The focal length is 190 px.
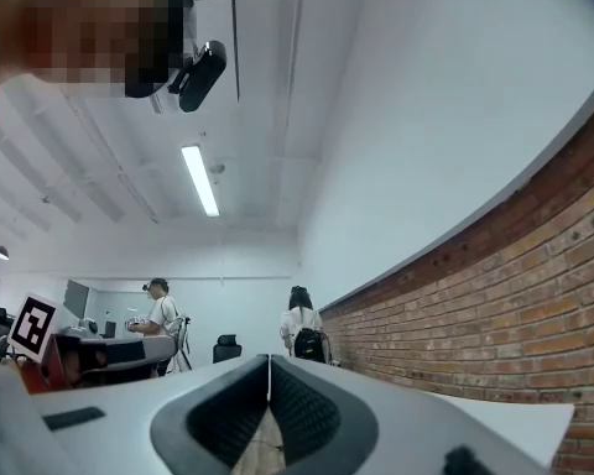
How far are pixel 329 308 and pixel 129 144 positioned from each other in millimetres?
3665

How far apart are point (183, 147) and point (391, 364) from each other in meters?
2.766

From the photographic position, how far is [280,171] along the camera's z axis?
8.636 ft

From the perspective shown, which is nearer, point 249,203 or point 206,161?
point 206,161

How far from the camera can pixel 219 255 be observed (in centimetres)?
330.4

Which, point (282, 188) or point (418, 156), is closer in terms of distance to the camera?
point (418, 156)

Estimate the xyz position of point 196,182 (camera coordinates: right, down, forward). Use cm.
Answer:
(-126.6, -74.3, 215.1)

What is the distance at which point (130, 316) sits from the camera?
2433mm

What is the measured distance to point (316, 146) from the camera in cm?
230.5

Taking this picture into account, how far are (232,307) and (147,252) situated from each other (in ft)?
6.964

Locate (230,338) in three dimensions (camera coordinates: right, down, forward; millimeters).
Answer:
(-979, 1519, 2411)

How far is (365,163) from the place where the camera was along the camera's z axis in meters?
1.408

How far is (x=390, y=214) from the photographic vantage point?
1.142 meters

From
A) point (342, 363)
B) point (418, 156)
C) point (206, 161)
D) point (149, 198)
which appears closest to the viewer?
point (418, 156)

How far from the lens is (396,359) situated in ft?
3.549

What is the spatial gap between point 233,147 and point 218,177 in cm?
54.0

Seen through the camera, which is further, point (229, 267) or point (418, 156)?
point (229, 267)

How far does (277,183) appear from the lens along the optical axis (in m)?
2.830

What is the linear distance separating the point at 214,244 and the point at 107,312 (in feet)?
8.798

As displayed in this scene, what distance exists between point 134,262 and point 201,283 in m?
1.587

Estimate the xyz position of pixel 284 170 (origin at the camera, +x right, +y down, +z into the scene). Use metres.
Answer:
(-0.170, -0.962, 2.606)

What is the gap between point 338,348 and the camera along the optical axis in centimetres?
203.7

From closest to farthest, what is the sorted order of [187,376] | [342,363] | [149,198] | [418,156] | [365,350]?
[187,376] < [418,156] < [365,350] < [342,363] < [149,198]
